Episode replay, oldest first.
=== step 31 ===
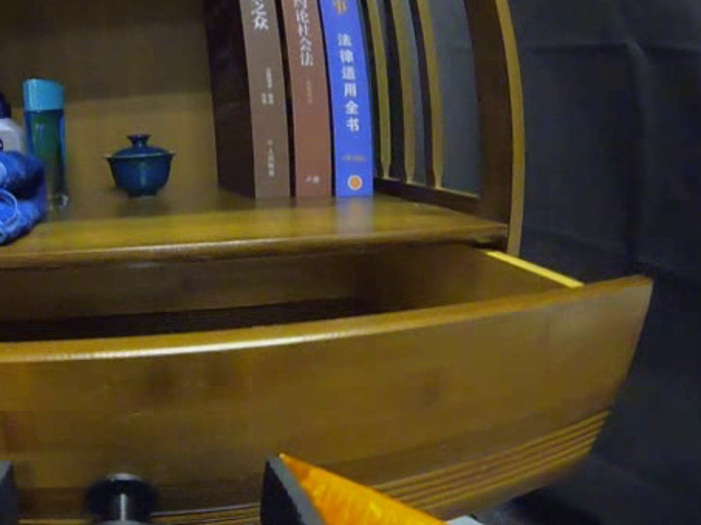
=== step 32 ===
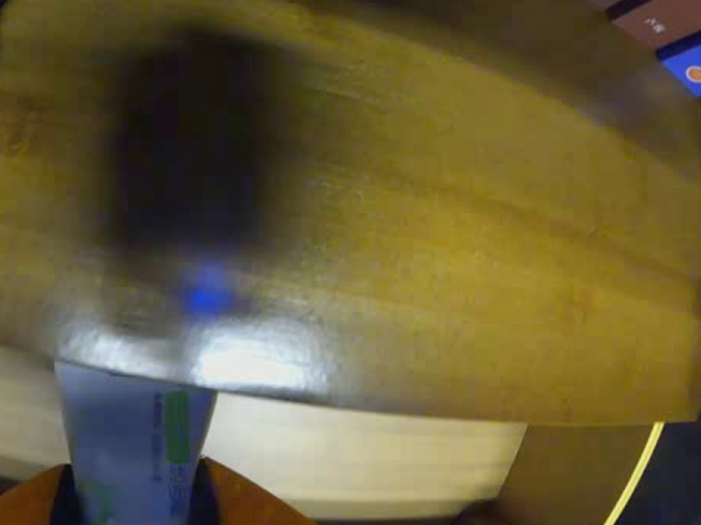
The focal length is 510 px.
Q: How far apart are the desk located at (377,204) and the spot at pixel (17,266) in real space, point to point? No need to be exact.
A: 0.09m
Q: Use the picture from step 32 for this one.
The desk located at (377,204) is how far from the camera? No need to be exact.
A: 0.13m
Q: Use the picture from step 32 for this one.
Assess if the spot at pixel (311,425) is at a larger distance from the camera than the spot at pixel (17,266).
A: yes
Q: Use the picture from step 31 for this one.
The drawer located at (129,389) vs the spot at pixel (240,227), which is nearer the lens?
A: the drawer located at (129,389)
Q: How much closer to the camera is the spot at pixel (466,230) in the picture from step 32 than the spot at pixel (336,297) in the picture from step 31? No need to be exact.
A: 0.31m
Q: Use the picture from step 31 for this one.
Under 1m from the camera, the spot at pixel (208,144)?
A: yes
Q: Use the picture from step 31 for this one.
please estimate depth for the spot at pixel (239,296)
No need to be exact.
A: 0.42m
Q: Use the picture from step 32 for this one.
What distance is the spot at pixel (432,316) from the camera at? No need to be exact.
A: 0.14m
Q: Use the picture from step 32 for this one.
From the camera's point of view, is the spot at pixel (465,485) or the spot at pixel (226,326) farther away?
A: the spot at pixel (465,485)
